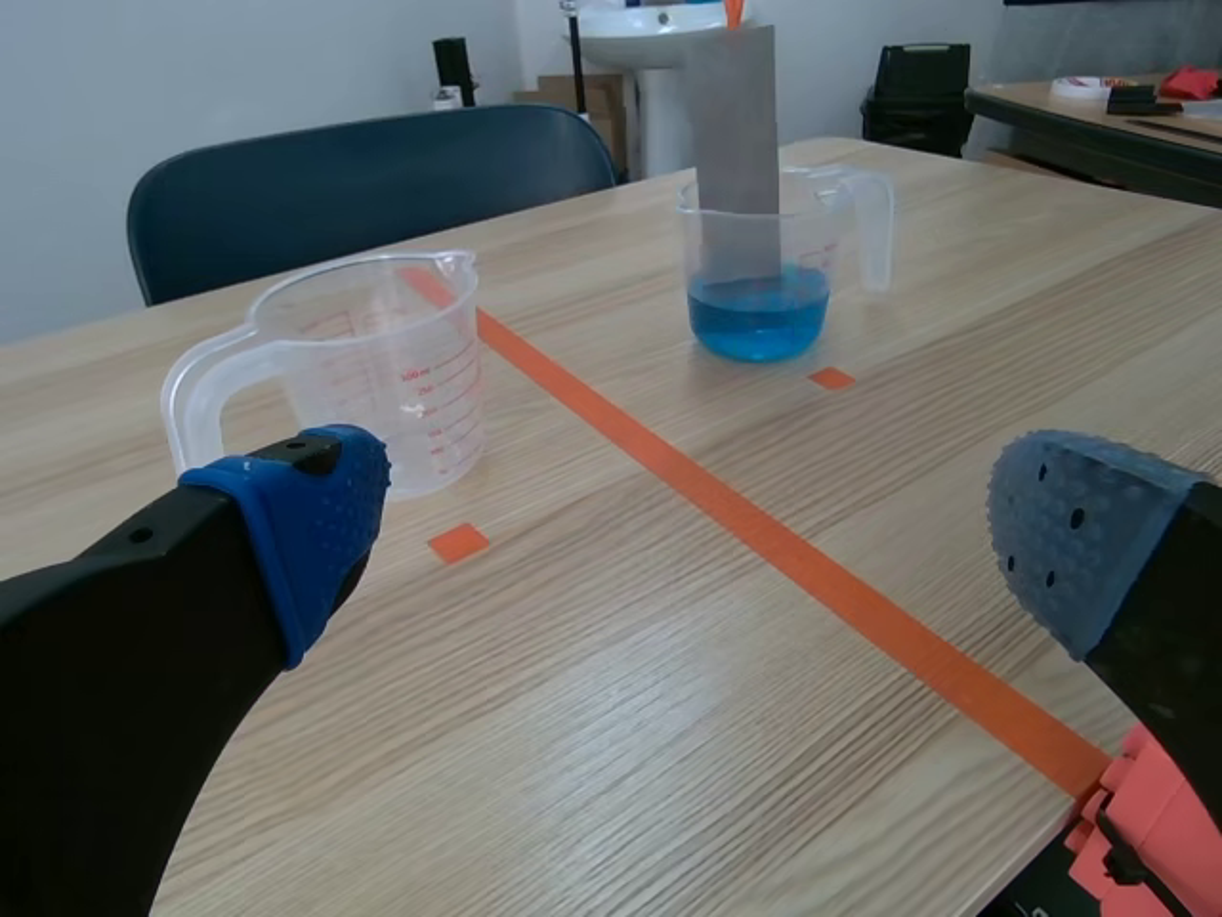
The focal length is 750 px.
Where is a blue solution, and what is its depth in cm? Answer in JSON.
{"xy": [766, 319], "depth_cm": 39.7}
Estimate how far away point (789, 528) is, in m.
0.30
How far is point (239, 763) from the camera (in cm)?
22.9
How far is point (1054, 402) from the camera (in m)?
0.37
